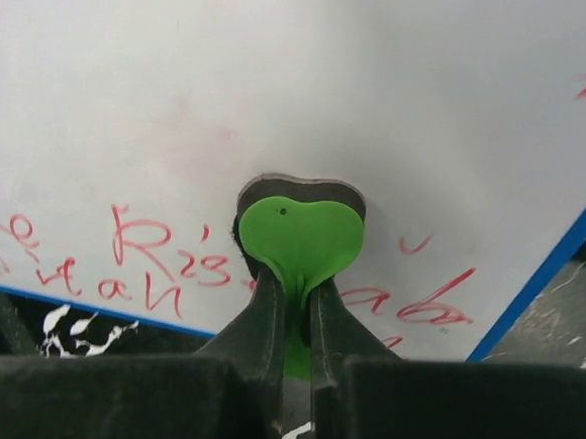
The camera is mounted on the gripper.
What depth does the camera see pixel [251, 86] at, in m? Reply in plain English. The range from the camera to pixel [251, 86] is 0.118 m.
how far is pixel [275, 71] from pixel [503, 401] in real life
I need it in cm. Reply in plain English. The actual distance between pixel [503, 401] and pixel [275, 71] is close to 9.8 cm.
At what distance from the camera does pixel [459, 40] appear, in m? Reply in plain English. From the lens, pixel [459, 40] is about 0.096 m away.
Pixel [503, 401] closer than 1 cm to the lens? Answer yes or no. No.
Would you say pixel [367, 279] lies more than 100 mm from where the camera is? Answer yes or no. Yes.
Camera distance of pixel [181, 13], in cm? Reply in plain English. Pixel [181, 13] sits 10.7 cm from the camera.
